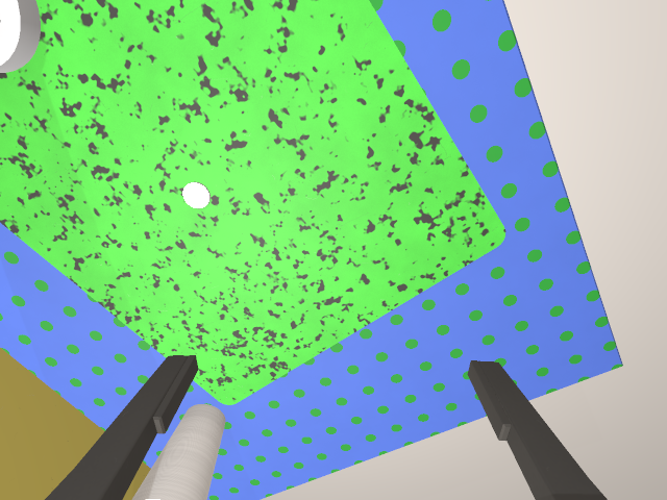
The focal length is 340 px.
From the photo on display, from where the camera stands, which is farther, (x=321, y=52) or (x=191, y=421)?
(x=191, y=421)

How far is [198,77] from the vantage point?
0.26m

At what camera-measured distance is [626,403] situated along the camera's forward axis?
5.201ft

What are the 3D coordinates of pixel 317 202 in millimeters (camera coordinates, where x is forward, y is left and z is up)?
(297, 14, 42)

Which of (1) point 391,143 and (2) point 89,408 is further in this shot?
(2) point 89,408

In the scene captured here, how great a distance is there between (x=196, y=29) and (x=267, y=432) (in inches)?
16.91

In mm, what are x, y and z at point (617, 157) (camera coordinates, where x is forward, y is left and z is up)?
(1129, -954, 310)

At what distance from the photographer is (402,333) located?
0.36 m

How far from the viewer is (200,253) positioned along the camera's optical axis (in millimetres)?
320

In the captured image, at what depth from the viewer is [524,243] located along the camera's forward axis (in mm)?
312

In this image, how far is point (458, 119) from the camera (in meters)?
0.27

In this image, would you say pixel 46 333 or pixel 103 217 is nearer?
pixel 103 217

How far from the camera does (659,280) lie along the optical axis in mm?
1316

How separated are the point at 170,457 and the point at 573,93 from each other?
4.448 ft

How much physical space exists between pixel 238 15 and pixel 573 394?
196.9cm

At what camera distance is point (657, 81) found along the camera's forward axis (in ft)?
3.40

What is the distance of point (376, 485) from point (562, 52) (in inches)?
84.15
